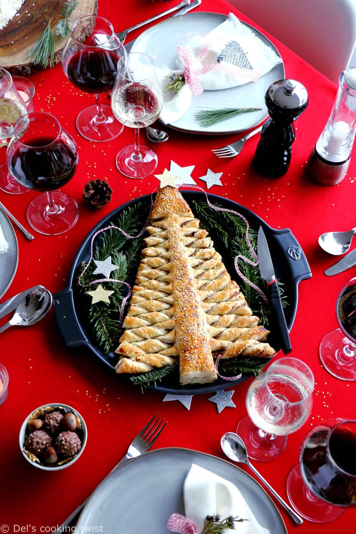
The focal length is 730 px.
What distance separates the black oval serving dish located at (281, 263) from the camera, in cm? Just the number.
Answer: 116.6
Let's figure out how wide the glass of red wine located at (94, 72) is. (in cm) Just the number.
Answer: 8.1
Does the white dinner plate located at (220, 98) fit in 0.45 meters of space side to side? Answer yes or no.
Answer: Yes
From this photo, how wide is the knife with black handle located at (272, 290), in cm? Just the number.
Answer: 2.2
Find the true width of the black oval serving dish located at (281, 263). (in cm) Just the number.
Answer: 39.4
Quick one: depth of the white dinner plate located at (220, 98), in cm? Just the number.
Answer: 131.7
